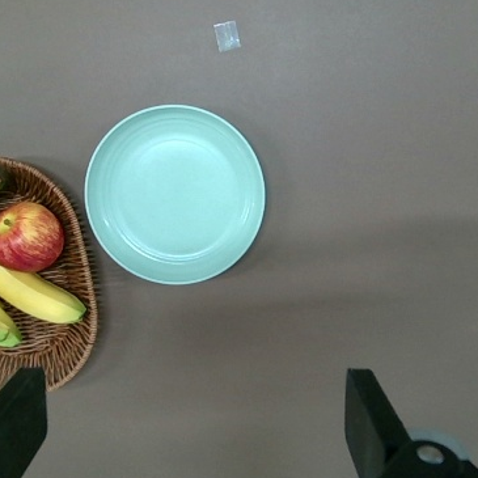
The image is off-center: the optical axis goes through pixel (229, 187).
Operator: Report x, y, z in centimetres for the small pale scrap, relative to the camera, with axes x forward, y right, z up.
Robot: 55.4, -0.2, 16.6
